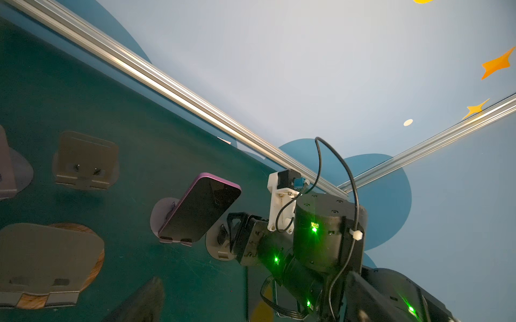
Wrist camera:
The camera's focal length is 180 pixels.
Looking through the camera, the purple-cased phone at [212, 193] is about 250 millimeters away.
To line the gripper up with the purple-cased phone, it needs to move 56 millimeters to the left.
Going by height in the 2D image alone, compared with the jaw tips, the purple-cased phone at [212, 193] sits higher.
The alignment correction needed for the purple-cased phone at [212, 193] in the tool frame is 56 millimeters to the left and 42 millimeters down.
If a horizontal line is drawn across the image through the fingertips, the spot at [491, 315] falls below it.
